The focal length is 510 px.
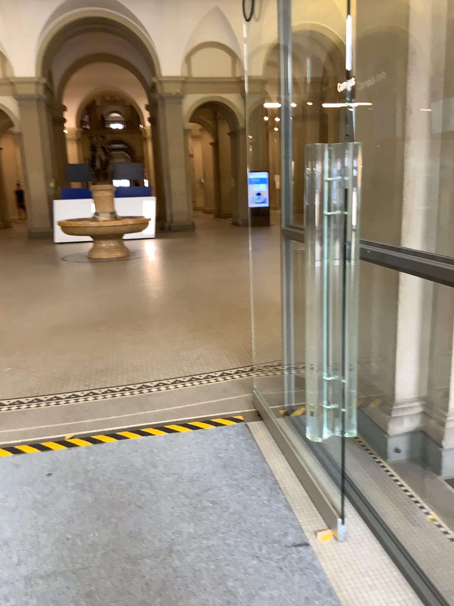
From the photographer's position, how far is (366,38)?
2.58m

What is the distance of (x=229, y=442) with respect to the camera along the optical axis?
2.82 metres

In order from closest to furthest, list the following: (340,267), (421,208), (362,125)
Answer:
(340,267) → (421,208) → (362,125)

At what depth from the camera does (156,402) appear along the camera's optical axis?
340 cm

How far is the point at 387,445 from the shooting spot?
261cm

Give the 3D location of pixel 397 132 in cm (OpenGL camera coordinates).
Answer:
(80, 80, -238)

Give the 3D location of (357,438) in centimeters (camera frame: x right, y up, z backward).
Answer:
(70, -74, -275)

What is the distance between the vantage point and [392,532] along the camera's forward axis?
2.06m

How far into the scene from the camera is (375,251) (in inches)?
70.7

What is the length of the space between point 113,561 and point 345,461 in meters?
1.23

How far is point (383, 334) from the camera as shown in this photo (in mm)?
2713

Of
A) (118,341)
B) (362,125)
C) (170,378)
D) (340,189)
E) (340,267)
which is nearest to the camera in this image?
(340,189)

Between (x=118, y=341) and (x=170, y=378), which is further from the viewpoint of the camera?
(x=118, y=341)

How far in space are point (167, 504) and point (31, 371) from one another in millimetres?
2203

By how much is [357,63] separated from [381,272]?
1.11 metres

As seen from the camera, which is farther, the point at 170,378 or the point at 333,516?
the point at 170,378

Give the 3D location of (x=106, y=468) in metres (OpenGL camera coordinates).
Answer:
(-0.63, -0.86, -2.61)

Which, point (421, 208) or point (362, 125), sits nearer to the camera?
point (421, 208)

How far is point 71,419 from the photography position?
10.5 ft

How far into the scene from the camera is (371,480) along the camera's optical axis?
2.42m

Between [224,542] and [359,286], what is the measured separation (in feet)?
4.70

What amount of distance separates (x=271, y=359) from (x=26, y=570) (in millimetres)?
2448

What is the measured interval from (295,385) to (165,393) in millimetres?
909
